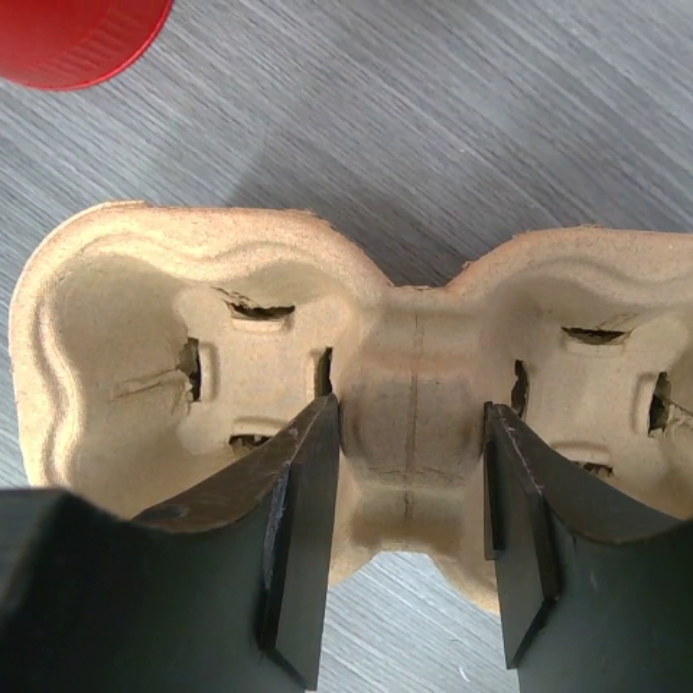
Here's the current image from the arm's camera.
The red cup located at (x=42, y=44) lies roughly 170 mm from the fingertips.
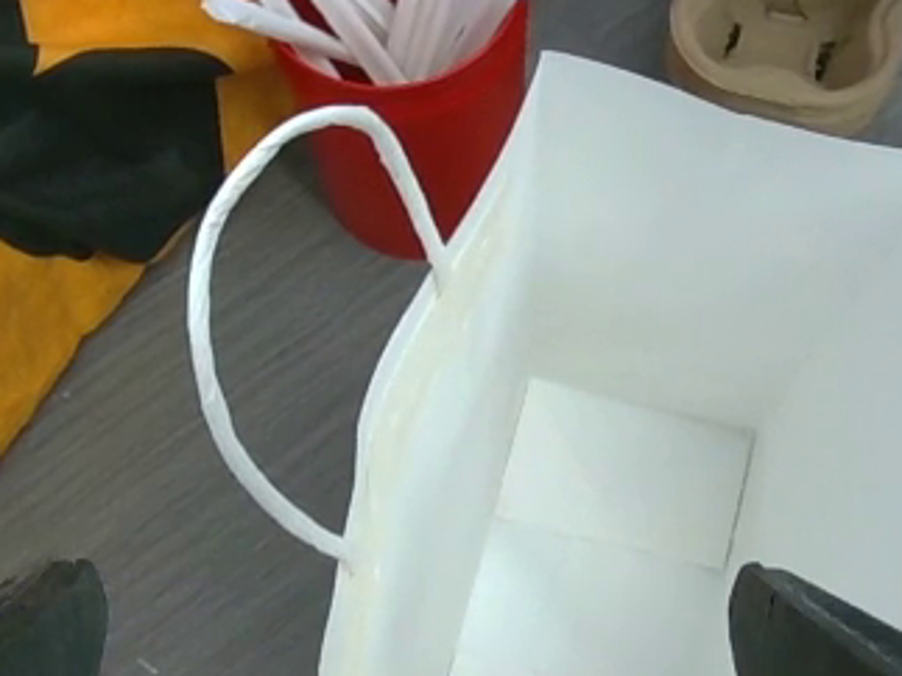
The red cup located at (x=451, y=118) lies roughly 330 mm from the fingertips.
